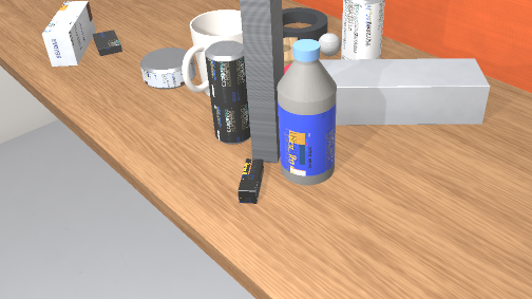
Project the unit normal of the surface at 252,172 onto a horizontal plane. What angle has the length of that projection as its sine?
1 degree

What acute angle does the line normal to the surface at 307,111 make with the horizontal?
0 degrees

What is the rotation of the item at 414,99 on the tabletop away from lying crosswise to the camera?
3 degrees

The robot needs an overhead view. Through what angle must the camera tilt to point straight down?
53 degrees

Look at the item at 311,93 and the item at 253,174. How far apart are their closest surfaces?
2.2 cm

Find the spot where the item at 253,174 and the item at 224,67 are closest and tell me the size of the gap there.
5.6 cm

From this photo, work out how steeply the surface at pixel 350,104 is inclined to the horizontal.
90 degrees

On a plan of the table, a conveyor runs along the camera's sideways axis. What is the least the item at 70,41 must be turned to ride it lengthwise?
88 degrees

